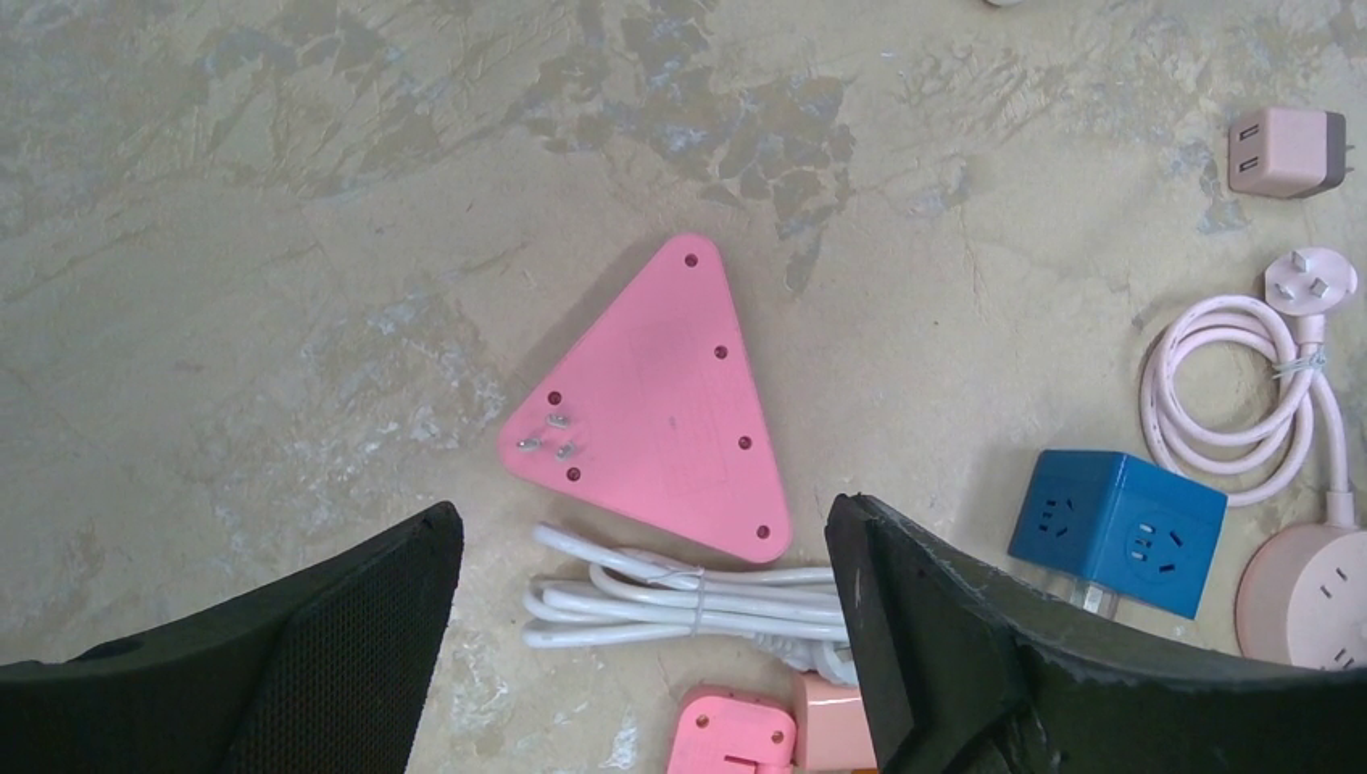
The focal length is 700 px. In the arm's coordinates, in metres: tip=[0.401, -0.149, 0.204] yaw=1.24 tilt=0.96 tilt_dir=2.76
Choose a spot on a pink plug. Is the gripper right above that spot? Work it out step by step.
Pink plug: pixel (737, 729)
Where the gripper would land: (641, 489)
Offset right in the image: about 0.047 m
Offset up in the image: about -0.109 m
Image right, in the arm's axes = (cos(yaw), sin(yaw)) = (cos(1.24), sin(1.24)) = (0.325, 0.946)
Image up, in the arm's axes = (-sin(yaw), cos(yaw)) = (-0.946, 0.325)
Move = offset right * image right + offset up * image up = 0.047 * (0.325, 0.946) + (-0.109) * (-0.946, 0.325) = (0.118, 0.009) m
Target = tip + move = (0.401, -0.149) + (0.118, 0.009) = (0.519, -0.140) m
Distance to move = sqrt(0.118^2 + 0.009^2) = 0.118 m
Lined up (within 0.02 m)? 0.118 >= 0.02, so no
